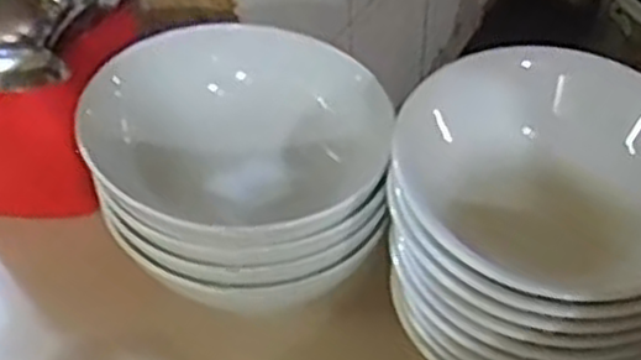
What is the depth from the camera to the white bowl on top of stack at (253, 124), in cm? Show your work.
Edges: (74, 128), (393, 128)
Real size across the view ≈ 21.2 cm
Apparent size = 393 - 74 = 319 px
Focal length ≈ 910 px
Depth = focal length * real size / apparent size = 910 * 21.2 / 319 = 60.5 cm
